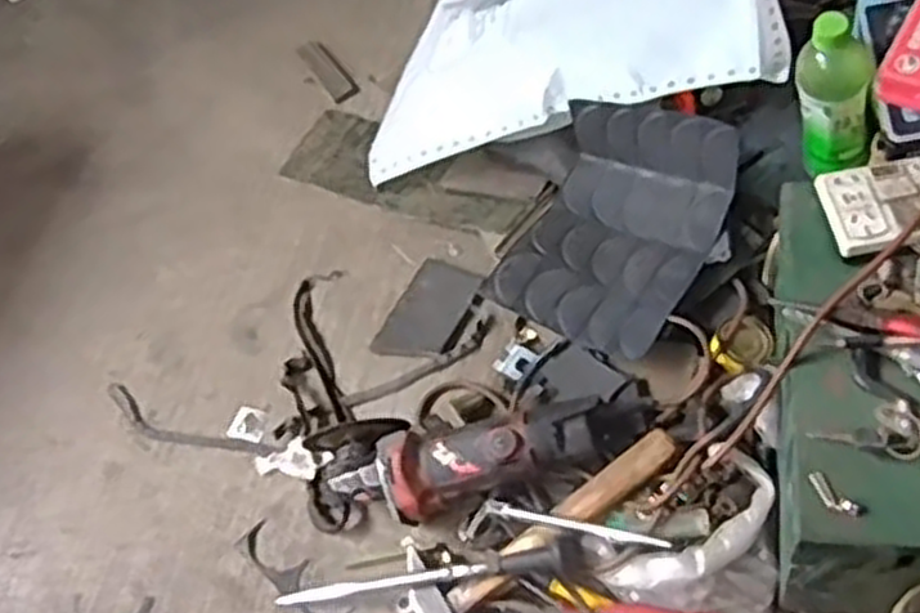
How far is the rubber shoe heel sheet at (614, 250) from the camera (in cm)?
94.5
